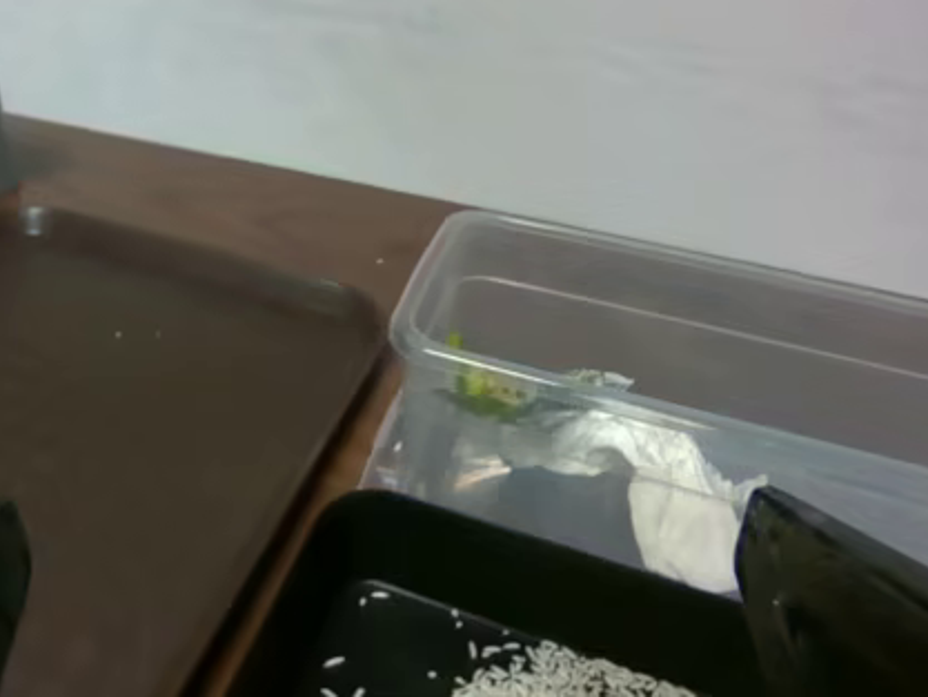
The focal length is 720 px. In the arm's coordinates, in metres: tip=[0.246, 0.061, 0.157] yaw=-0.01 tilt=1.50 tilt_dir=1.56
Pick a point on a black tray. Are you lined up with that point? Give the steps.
Black tray: pixel (530, 593)
Going straight down, the gripper lands: below the image
Offset right in the image ≈ 0.069 m
Offset up in the image ≈ 0.113 m
Image right, in the arm's axes = (cos(yaw), sin(yaw)) = (cos(-0.01), sin(-0.01)) = (1.000, -0.010)
Image up, in the arm's axes = (-sin(yaw), cos(yaw)) = (0.010, 1.000)
Move = offset right × image right + offset up × image up = 0.069 × (1.000, -0.010) + 0.113 × (0.010, 1.000) = (0.070, 0.112) m
Target = tip + move = (0.246, 0.061) + (0.070, 0.112) = (0.316, 0.173) m
Distance to move = √(0.070² + 0.112²) = 0.132 m
Lined up (within 0.02 m)? 0.132 ≥ 0.02, so no
